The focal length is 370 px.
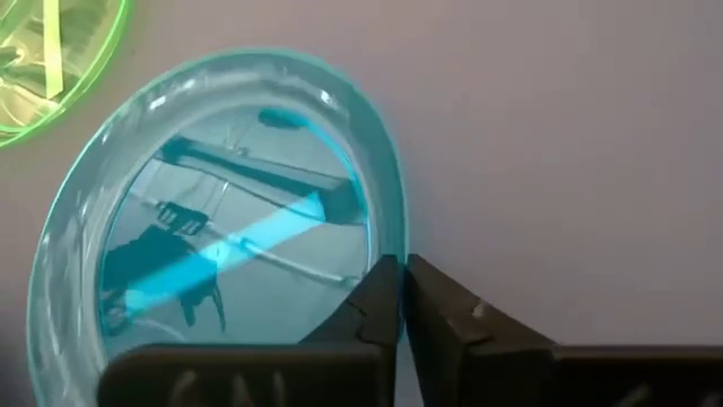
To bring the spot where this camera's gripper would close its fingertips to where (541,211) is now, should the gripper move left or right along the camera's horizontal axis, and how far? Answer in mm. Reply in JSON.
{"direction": "right", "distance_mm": 40}

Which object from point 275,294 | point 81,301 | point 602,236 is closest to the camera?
point 602,236

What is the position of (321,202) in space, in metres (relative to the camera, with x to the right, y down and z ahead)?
(-0.014, -0.002, 0.128)

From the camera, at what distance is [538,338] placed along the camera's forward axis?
6.1 centimetres

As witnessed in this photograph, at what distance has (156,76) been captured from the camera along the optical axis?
184 millimetres

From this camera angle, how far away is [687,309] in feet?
0.286

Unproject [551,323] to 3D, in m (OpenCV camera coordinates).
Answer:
(0.050, 0.031, 0.096)

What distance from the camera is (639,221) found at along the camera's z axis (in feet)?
0.313

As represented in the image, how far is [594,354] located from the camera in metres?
0.035

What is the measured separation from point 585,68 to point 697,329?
76mm

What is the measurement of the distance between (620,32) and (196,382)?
140 mm

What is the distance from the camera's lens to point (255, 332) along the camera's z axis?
0.124 metres

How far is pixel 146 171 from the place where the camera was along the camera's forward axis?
156 mm

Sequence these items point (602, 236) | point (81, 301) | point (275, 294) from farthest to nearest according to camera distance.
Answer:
1. point (81, 301)
2. point (275, 294)
3. point (602, 236)

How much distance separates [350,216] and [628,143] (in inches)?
3.30

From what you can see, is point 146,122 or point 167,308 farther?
point 146,122

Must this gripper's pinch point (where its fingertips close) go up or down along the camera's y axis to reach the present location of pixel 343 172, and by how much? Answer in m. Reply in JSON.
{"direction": "up", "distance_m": 0.031}

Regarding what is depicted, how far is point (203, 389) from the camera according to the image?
0.037 metres

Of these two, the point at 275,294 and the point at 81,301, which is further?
the point at 81,301

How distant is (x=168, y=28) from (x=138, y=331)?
15.2 centimetres

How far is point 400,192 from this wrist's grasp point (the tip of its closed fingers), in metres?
0.026

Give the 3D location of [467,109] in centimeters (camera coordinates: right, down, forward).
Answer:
(3.4, -3.3, 12.1)

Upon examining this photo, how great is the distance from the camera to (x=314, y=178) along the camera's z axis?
131mm

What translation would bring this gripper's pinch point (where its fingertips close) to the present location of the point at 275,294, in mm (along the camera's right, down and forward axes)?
(-41, 11, 16)

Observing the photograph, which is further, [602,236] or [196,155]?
[196,155]

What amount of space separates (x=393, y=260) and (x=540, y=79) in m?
0.074

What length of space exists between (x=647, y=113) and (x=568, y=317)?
61 mm
